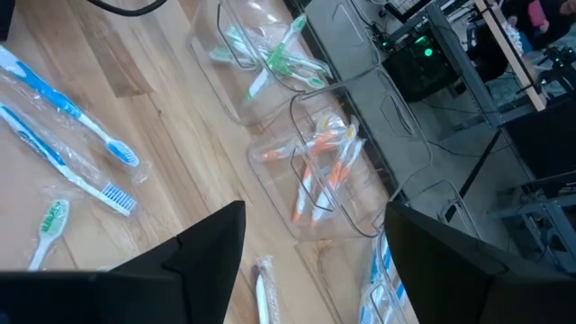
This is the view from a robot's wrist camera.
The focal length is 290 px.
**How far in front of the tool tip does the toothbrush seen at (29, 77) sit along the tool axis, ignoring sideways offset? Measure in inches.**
roughly 7 inches

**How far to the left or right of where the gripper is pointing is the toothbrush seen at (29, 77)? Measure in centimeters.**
24 centimeters to the left

